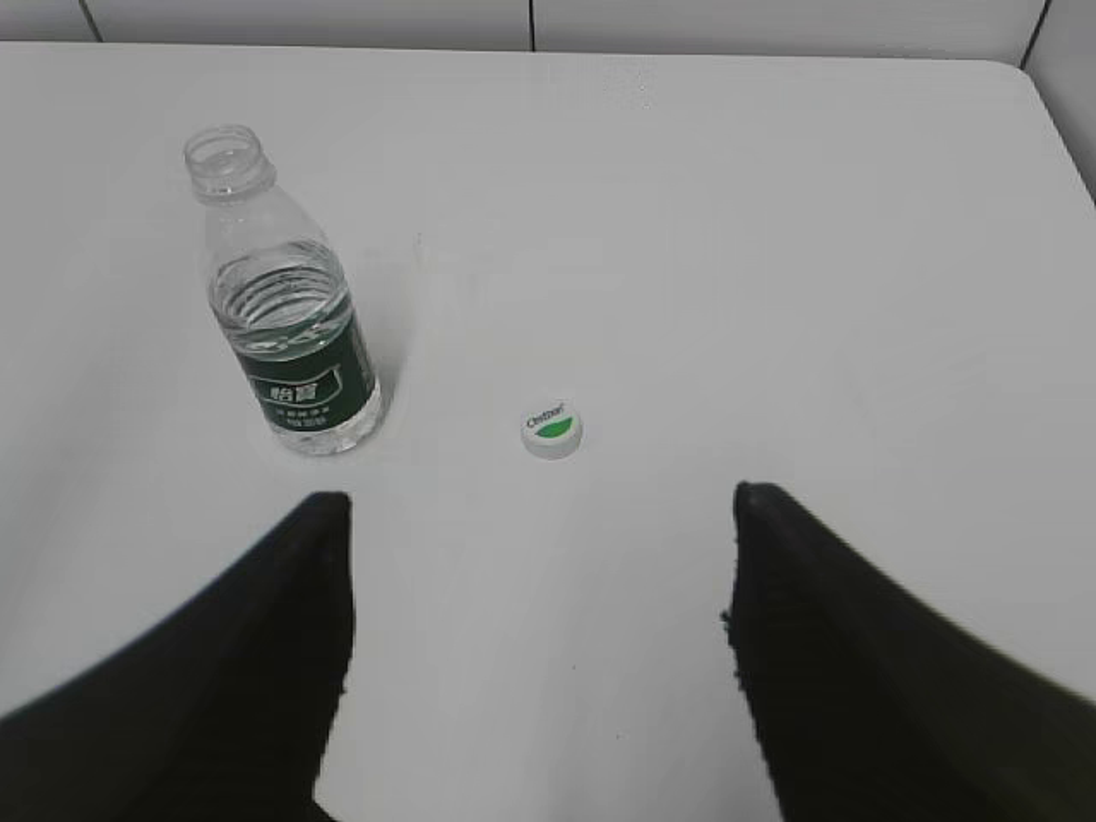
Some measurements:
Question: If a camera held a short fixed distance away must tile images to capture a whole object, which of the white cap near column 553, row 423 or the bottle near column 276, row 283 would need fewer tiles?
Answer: the white cap

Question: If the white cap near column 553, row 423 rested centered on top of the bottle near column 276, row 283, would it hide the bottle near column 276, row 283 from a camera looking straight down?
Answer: no

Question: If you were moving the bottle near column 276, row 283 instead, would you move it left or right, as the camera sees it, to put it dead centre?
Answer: right

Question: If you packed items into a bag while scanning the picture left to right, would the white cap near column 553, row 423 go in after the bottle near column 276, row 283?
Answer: yes

